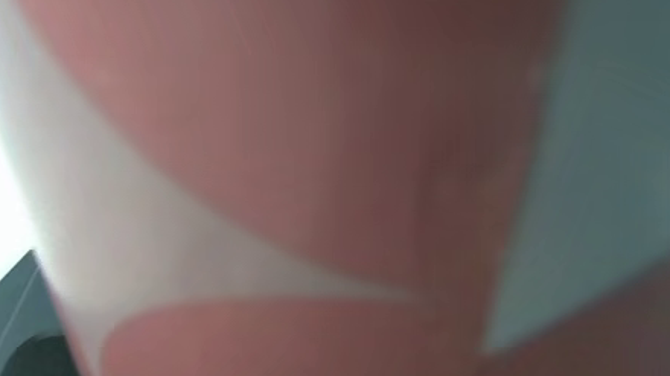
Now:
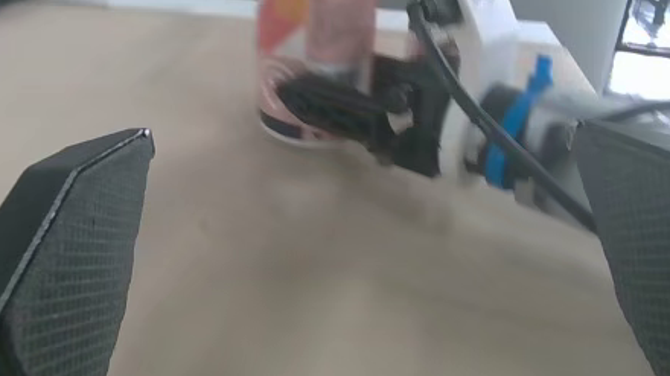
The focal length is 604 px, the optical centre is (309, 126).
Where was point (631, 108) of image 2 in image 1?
out of view
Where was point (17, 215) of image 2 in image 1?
on the gripper
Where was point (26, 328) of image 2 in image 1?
on the gripper
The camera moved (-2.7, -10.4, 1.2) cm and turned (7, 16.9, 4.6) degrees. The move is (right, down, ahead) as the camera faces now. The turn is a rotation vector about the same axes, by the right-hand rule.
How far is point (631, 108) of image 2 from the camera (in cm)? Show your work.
Match in image 1: out of view, so can't triangulate
Depth ~ 23.3 cm
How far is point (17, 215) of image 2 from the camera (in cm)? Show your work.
Match in image 1: it moves with the camera, so can't triangulate
Depth ~ 6.7 cm
